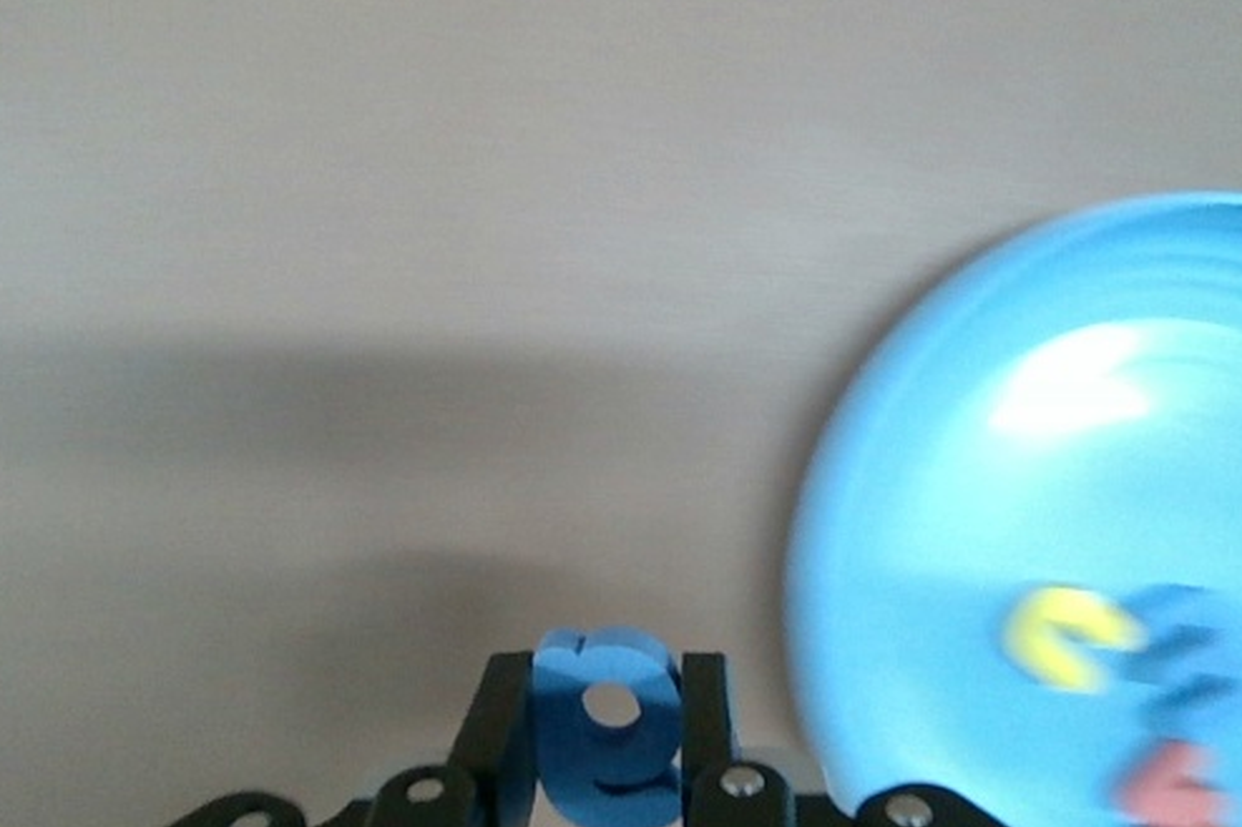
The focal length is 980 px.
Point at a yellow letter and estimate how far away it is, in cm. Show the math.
Pixel: (1039, 622)
Opposite edges: (1034, 675), (1102, 597)
Size in pixels = sqrt((1102 - 1034)**2 + (675 - 597)**2) = 103 px
Actual size ~ 2.6 cm
Depth = focal length * actual size / size in pixels = 980 * 2.6 / 103 = 24.7 cm
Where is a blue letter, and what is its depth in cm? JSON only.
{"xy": [609, 735], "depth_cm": 14.8}
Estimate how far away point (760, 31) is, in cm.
24.9
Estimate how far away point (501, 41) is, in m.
0.247
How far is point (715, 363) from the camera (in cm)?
25.0
